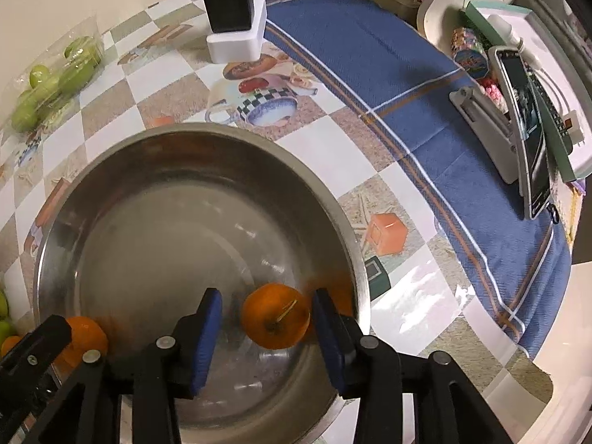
**Question:** Edge to edge, how wide is the round orange fruit at (x=273, y=312)? (Unit: centimeters)
**Answer:** 3.6 centimetres.

**Question:** If you measured from the camera, would the white block at (x=241, y=46) or the round orange fruit at (x=273, y=312) be closer?
**Answer:** The round orange fruit.

**Question:** The shiny metal bowl at (x=182, y=210) — depth? (Unit: centimeters)
**Answer:** 17.3 centimetres.

